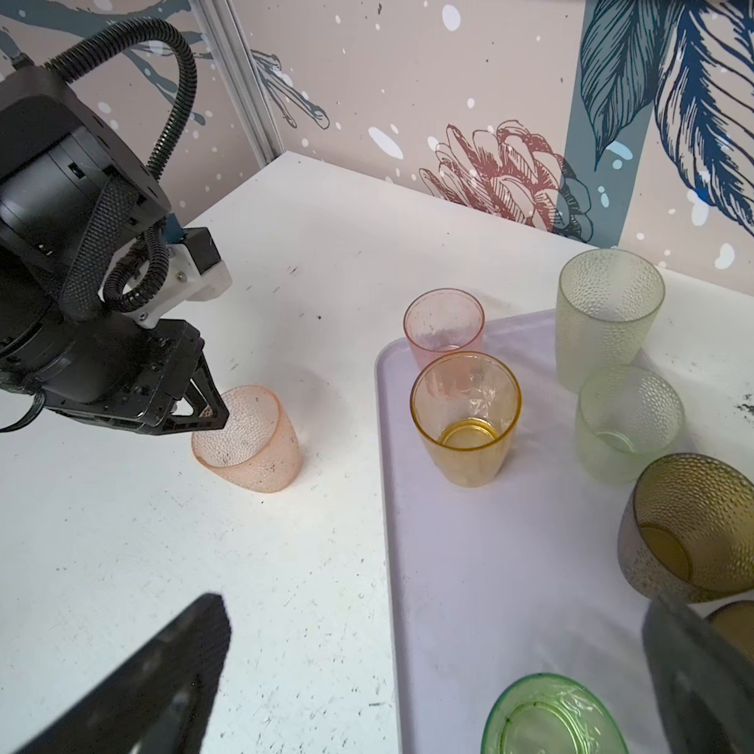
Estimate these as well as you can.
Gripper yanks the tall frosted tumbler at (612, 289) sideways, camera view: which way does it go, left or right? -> Left.
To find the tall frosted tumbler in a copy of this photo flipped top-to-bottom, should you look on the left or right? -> Right.
